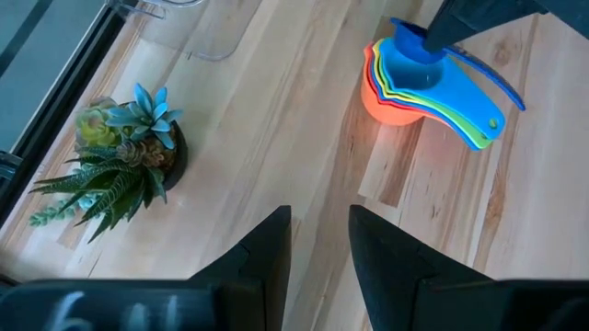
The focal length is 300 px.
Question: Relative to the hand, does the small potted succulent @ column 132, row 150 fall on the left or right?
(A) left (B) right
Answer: (A)

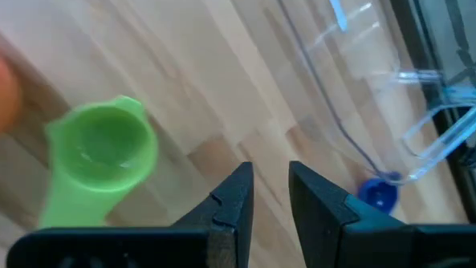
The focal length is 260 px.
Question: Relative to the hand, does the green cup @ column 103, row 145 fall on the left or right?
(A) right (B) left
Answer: (B)

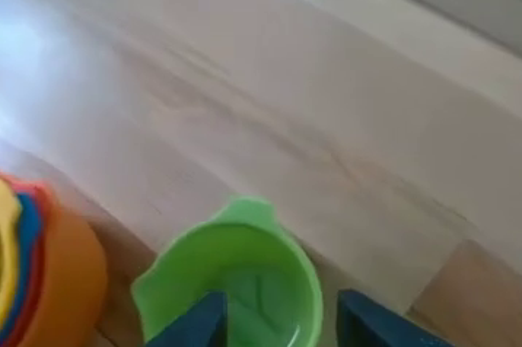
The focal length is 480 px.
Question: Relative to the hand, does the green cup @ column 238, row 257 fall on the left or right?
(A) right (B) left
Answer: (B)

